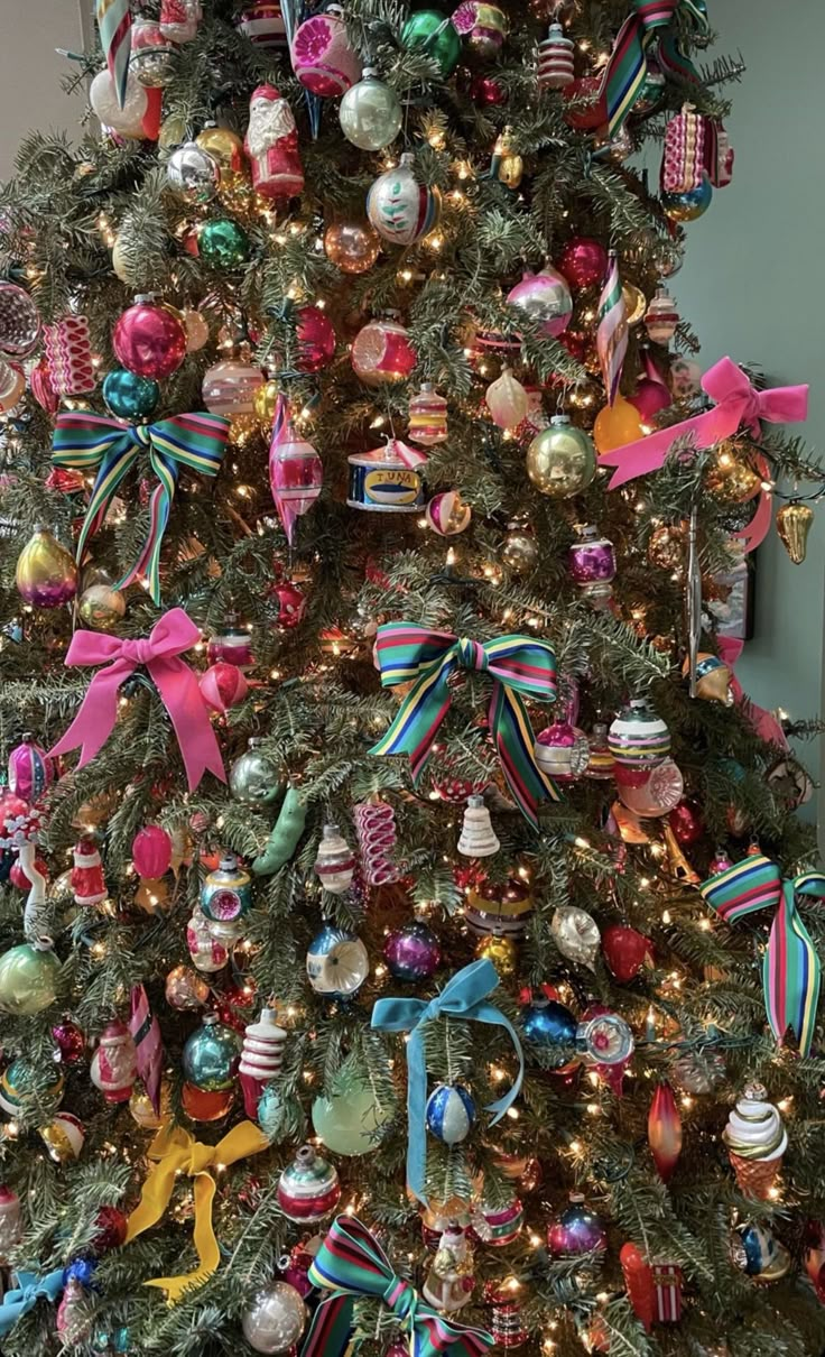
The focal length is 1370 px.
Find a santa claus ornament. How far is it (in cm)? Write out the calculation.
Position in the image: (272, 146)
Edges: (263, 84), (281, 197)
Size in pixels = √((281 - 263)² + (197 - 84)²) = 114 px
Physical size ≈ 10.4 cm
Distance = focal length × physical size / size in pixels = 1370 × 10.4 / 114 = 125.0 cm
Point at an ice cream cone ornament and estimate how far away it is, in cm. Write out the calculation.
Position in the image: (754, 1142)
Edges: (752, 1085), (760, 1200)
Size in pixels = √((760 - 752)² + (1200 - 1085)²) = 115 px
Physical size ≈ 10.7 cm
Distance = focal length × physical size / size in pixels = 1370 × 10.7 / 115 = 127.5 cm
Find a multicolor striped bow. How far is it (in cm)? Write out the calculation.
Position in the image: (433, 698)
Edges: (376, 640), (558, 793)
Size in pixels = √((558 - 376)² + (793 - 640)²) = 238 px
Physical size ≈ 20.6 cm
Distance = focal length × physical size / size in pixels = 1370 × 20.6 / 238 = 118.6 cm
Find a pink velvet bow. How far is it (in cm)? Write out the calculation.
Position in the image: (715, 428)
Edges: (612, 478), (805, 391)
Size in pixels = √((805 - 612)² + (478 - 391)²) = 212 px
Physical size ≈ 19.6 cm
Distance = focal length × physical size / size in pixels = 1370 × 19.6 / 212 = 126.7 cm
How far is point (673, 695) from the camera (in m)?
1.411
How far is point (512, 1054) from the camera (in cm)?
128.7
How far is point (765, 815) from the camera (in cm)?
139.9
